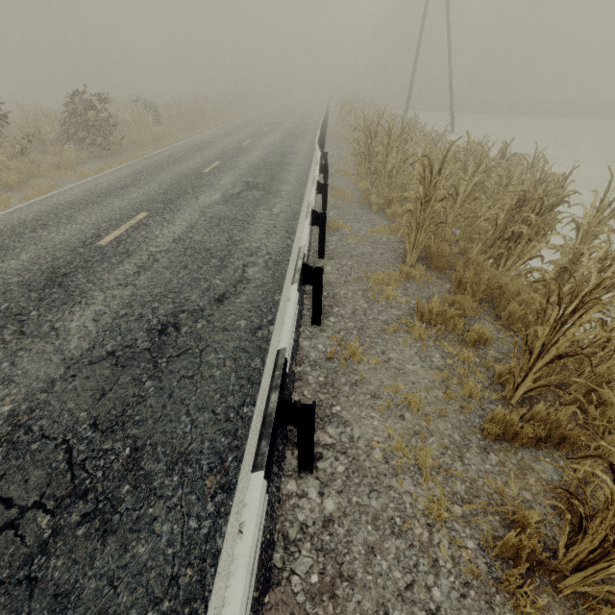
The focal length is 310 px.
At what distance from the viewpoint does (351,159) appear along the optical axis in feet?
45.6

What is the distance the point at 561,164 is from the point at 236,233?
1954 cm

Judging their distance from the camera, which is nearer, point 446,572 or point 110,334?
point 446,572

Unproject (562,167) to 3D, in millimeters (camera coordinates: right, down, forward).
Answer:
(13405, -7346, 16156)

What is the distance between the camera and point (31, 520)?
217cm

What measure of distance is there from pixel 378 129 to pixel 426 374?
8729 millimetres

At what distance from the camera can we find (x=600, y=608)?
1.96 metres

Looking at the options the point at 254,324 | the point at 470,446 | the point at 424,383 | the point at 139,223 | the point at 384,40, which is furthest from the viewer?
the point at 384,40

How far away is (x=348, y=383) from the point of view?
3.49m

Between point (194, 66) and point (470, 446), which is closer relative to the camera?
point (470, 446)

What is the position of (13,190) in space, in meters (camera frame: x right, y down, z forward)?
(-9.04, -3.60, 9.47)

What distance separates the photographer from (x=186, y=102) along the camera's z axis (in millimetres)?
23375

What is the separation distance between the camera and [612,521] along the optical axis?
1688mm

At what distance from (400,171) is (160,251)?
6763 mm

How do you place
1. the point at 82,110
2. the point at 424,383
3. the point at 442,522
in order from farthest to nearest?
1. the point at 82,110
2. the point at 424,383
3. the point at 442,522

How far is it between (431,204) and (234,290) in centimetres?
360

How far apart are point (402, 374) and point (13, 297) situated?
534 centimetres

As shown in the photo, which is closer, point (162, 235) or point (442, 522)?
point (442, 522)

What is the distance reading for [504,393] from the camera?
11.0ft

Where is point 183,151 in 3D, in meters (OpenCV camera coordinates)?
(-5.61, -7.04, 13.86)

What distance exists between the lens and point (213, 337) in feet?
12.4
